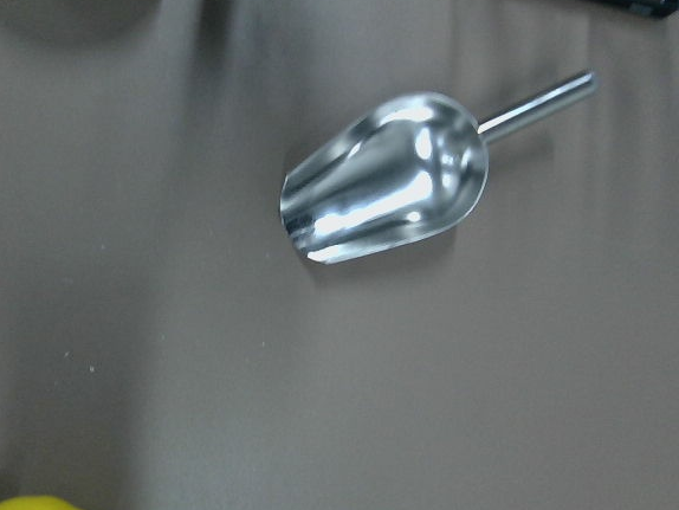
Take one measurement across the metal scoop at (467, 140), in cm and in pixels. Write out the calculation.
Real span ≈ 23.9 cm
Endpoints: (287, 230), (594, 77)
Span in pixels = sqrt((594 - 287)^2 + (230 - 77)^2) = 343 px
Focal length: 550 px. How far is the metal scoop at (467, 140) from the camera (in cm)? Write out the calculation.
Depth = focal length * real span / span in pixels = 550 * 23.9 / 343 = 38.3 cm
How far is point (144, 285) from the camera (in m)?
0.38
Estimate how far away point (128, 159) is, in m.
0.39
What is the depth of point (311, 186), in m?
0.39
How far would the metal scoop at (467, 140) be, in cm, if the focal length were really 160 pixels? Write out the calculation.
Depth = focal length * real span / span in pixels = 160 * 23.9 / 343 = 11.1 cm
